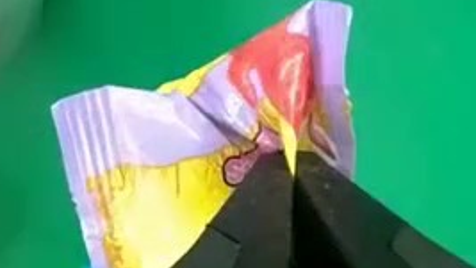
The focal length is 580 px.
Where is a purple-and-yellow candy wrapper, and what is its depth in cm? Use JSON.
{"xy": [163, 147], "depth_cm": 10.8}
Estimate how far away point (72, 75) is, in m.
0.223
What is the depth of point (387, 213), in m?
0.078
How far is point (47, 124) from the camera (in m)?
0.225
